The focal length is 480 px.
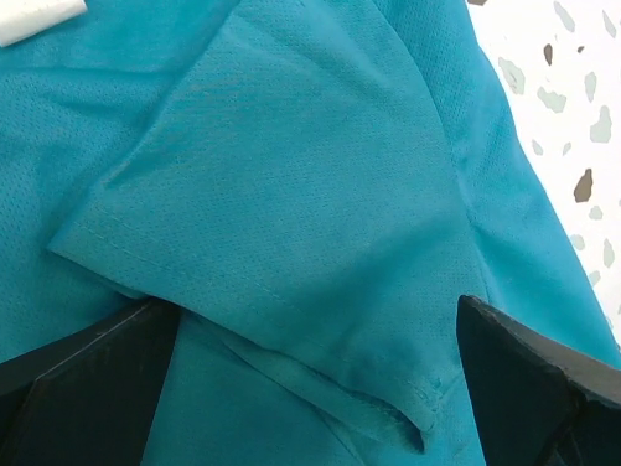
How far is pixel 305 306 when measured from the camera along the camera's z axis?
0.163 m

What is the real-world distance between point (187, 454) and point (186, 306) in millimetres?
49

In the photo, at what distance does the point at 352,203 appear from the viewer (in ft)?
0.554

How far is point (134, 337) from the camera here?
0.395ft

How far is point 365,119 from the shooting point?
0.171m

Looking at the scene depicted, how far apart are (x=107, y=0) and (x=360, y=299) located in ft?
0.414

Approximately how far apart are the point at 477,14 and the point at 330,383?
0.553ft

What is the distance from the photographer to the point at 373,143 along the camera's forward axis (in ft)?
0.565

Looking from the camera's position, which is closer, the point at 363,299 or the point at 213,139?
the point at 213,139

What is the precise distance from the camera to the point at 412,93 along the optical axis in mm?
176

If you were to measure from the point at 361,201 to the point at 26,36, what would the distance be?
0.112 meters

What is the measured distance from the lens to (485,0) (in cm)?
21.0

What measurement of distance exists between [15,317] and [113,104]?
66 millimetres

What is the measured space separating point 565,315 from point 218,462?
0.153 meters

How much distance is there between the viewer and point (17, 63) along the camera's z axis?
0.460ft

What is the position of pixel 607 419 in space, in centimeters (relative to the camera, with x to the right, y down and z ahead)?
(4.1, 2.6, 6.4)

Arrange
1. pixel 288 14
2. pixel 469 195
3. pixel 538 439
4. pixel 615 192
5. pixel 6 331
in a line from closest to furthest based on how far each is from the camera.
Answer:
1. pixel 538 439
2. pixel 6 331
3. pixel 288 14
4. pixel 469 195
5. pixel 615 192

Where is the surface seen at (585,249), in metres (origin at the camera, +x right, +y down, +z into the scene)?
(0.135, 0.008, 0.229)

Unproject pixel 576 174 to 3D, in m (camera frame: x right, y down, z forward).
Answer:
(0.131, -0.029, 0.228)

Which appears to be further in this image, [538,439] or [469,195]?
[469,195]

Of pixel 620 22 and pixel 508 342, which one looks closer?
pixel 508 342

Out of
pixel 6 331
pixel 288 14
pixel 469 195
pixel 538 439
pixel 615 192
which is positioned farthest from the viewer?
pixel 615 192

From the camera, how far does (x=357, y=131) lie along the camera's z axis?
17.0 centimetres
